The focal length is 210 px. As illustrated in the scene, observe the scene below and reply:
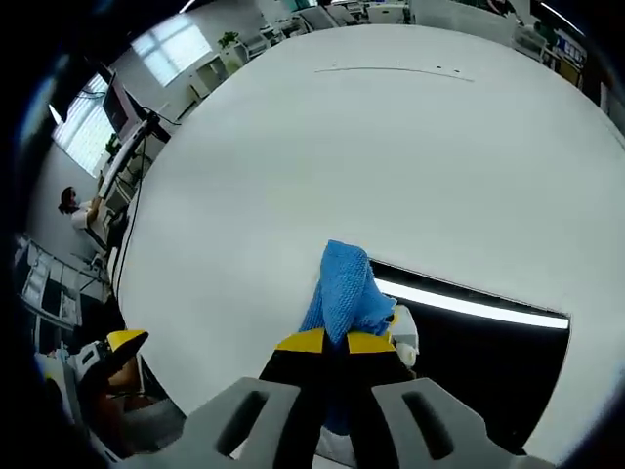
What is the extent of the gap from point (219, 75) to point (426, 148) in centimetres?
435.3

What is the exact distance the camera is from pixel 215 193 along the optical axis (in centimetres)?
23.4

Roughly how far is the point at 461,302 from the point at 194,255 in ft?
0.855

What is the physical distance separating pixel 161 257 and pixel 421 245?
1.035 feet

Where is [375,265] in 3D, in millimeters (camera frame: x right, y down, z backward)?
(37, 20, -141)

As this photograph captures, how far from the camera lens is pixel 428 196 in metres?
0.155

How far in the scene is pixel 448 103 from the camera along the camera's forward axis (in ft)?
0.638

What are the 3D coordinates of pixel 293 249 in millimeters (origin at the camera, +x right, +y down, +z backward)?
(-25, 10, -171)

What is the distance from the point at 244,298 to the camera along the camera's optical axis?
165 mm

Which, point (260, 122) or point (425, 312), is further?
point (260, 122)

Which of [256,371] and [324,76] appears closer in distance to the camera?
[256,371]

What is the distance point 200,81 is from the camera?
245.6 cm

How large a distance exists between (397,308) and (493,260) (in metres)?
0.089

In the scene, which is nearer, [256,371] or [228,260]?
[256,371]

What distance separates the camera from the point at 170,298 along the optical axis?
0.193 metres

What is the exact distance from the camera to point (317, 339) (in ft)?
0.290

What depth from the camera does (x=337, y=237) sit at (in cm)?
16.4

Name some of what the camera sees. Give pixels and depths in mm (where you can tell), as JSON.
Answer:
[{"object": "crumpled blue woven cleaning cloth", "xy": [344, 289], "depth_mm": 107}, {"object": "dark rectangular mirror", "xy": [488, 362]}]
